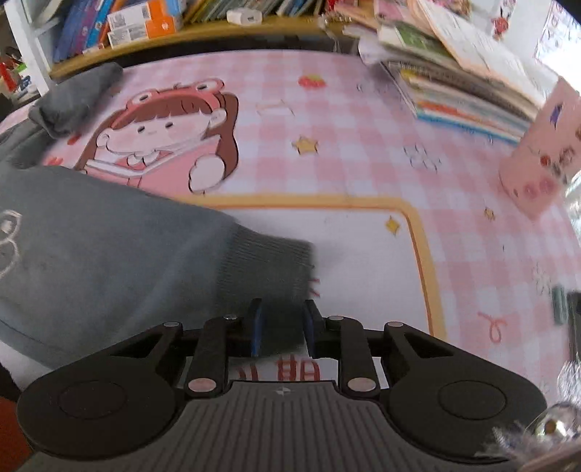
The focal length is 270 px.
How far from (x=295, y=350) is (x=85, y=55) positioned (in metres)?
0.67

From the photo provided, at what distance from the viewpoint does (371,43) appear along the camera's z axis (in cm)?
28.1

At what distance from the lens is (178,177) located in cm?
22.7

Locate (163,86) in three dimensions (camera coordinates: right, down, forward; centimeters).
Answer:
(-16.8, -22.3, 31.7)

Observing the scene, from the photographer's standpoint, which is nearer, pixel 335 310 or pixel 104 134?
pixel 335 310

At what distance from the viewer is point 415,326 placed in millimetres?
165

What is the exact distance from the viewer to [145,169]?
9.18 inches

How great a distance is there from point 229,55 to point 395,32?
0.858ft

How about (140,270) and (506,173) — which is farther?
(506,173)

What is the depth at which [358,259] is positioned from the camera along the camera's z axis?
190mm

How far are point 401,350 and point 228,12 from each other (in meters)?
0.53

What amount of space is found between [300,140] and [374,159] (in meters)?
0.07

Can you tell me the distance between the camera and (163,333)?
8.0cm

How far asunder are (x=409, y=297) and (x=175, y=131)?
10.69 inches

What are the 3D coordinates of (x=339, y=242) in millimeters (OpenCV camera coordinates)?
(43, 1, 197)

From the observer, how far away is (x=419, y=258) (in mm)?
191

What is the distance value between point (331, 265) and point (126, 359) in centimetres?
15.0

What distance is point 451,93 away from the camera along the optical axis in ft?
0.83

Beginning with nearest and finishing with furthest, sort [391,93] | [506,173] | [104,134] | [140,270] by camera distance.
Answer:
[140,270], [506,173], [104,134], [391,93]

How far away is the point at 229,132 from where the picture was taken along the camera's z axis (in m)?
0.26

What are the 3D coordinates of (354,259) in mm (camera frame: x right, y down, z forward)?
(53, 13, 190)

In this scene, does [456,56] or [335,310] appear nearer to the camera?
[335,310]

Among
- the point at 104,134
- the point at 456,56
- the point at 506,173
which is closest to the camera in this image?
the point at 456,56
